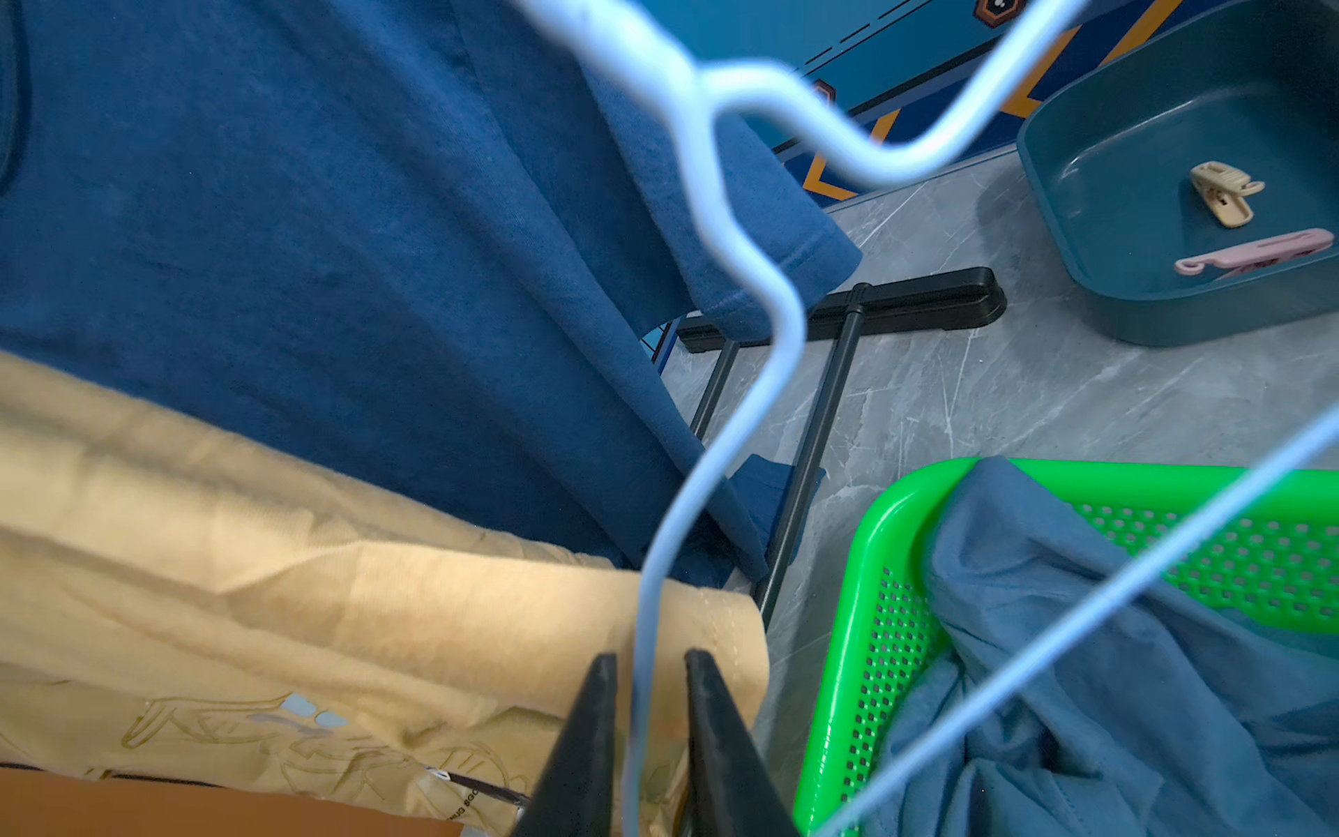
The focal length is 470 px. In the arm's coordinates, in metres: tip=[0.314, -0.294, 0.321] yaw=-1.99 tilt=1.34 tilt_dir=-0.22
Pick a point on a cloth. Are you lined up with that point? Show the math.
Cloth: pixel (1174, 730)
Spot straight below the gripper: (673, 682)
Gap right in the image: about 0.085 m
Gap up in the image: about 0.019 m (measured parallel to the ground, though from here the point appears below the landing spot)
Image right, in the arm's axes = (cos(yaw), sin(yaw)) = (cos(-1.99), sin(-1.99)) = (-0.407, -0.913)
Image up, in the arm's axes = (-sin(yaw), cos(yaw)) = (0.913, -0.407)
Move = gap right * image right + gap up * image up = 0.085 * (-0.407, -0.913) + 0.019 * (0.913, -0.407) = (-0.017, -0.085) m
Goal = tip + move = (0.314, -0.294) + (-0.017, -0.085) = (0.297, -0.379) m
Length of the move = sqrt((-0.017)^2 + (-0.085)^2) = 0.087 m
Lined up (within 0.02 m)? 0.087 >= 0.02, so no
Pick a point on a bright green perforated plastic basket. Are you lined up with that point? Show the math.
Bright green perforated plastic basket: pixel (890, 629)
Spot straight below the gripper: (673, 682)
Gap right in the image: about -0.011 m (measured parallel to the ground, though from here the point appears right of the landing spot)
Gap up in the image: about 0.083 m
Image right, in the arm's axes = (cos(yaw), sin(yaw)) = (cos(-1.99), sin(-1.99)) = (-0.407, -0.913)
Image up, in the arm's axes = (-sin(yaw), cos(yaw)) = (0.913, -0.407)
Move = gap right * image right + gap up * image up = -0.011 * (-0.407, -0.913) + 0.083 * (0.913, -0.407) = (0.080, -0.024) m
Goal = tip + move = (0.314, -0.294) + (0.080, -0.024) = (0.394, -0.318) m
Length of the move = sqrt(0.080^2 + (-0.024)^2) = 0.084 m
Lined up (within 0.02 m)? 0.084 >= 0.02, so no
